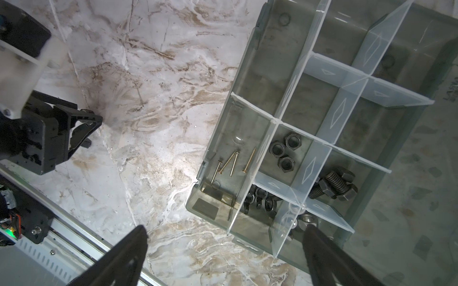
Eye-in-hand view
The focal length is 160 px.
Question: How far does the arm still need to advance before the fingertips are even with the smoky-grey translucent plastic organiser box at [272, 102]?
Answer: About 6.6 inches.

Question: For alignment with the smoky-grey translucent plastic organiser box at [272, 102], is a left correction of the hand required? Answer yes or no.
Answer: No.

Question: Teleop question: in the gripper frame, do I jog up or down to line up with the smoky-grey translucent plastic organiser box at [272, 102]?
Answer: Up.

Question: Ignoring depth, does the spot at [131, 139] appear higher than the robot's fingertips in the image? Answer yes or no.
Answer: Yes.

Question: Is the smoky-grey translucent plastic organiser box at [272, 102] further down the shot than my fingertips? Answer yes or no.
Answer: No.

